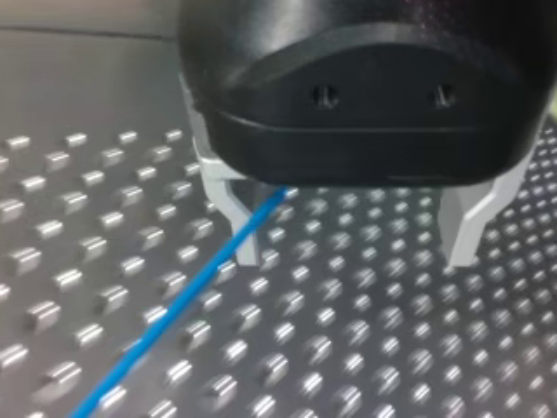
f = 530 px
Operator: Depth reading at the spot at pixel column 531, row 246? A rough figure will do.
Robot: 0.29 m.
Operator: Roughly how far is the spot at pixel column 154, row 248 from the spot at pixel column 192, row 190 in the actual scene? A rough figure will do.
Robot: 0.03 m.
Operator: Estimate how far the spot at pixel column 373, row 385 lies from the spot at pixel column 275, row 312 in the physical scene. A rough figure will do.
Robot: 0.04 m.
Operator: Guess how far the spot at pixel column 373, row 385 is from the lens. A rough figure will do.
Robot: 0.18 m.
Operator: The spot at pixel column 545, row 161 or the spot at pixel column 192, row 190, farther from camera?
Robot: The spot at pixel column 545, row 161.
